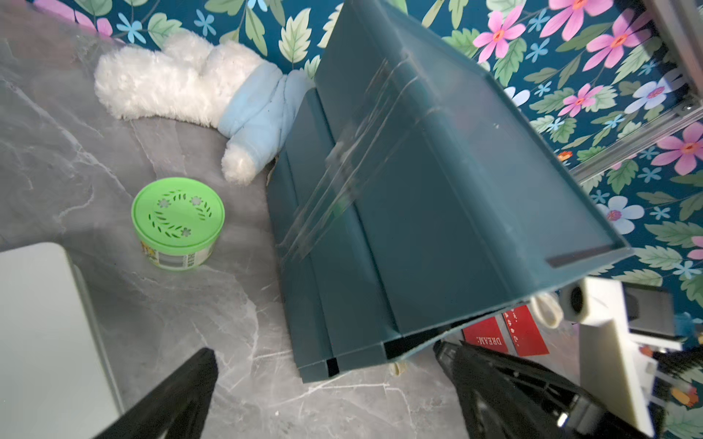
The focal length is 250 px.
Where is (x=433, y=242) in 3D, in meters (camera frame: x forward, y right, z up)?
(0.118, 0.045, -0.010)

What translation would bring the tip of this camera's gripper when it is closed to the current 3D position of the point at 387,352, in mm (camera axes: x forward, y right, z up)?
(54, 29, -25)

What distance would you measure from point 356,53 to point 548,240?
153 millimetres

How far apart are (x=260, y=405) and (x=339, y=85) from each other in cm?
25.7

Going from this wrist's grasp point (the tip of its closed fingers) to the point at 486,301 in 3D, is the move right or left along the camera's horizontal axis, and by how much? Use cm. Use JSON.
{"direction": "right", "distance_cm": 5.9}

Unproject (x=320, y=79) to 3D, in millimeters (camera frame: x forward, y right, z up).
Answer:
(205, -17, 112)

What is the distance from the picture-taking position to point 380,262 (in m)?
0.15

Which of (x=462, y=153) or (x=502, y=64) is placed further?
(x=502, y=64)

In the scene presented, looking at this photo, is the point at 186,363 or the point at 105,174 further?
the point at 105,174

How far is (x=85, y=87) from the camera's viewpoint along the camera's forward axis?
0.916 ft

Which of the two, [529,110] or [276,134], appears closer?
[276,134]

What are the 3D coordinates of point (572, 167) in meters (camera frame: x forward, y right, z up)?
(0.662, 0.634, 0.138)

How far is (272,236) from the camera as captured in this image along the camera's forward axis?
300 millimetres

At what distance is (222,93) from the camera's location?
0.917 ft

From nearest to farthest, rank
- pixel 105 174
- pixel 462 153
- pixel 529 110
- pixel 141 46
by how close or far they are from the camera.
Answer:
pixel 462 153 < pixel 105 174 < pixel 141 46 < pixel 529 110

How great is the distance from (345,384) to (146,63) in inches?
14.92

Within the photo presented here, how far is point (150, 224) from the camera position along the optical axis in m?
0.20

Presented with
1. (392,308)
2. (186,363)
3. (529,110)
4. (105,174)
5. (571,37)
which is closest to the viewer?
(186,363)

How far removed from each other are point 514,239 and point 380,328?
8.6 centimetres

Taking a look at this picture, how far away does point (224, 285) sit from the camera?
247 millimetres

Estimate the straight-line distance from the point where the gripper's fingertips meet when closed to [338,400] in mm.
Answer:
191

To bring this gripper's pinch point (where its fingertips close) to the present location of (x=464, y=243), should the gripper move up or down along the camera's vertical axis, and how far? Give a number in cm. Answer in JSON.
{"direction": "up", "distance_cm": 4.1}

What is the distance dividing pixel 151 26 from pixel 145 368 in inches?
16.35

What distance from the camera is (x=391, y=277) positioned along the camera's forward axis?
0.460 ft

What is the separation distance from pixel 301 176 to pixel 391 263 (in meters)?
0.13

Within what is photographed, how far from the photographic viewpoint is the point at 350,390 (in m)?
0.26

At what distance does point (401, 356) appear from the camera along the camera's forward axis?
145mm
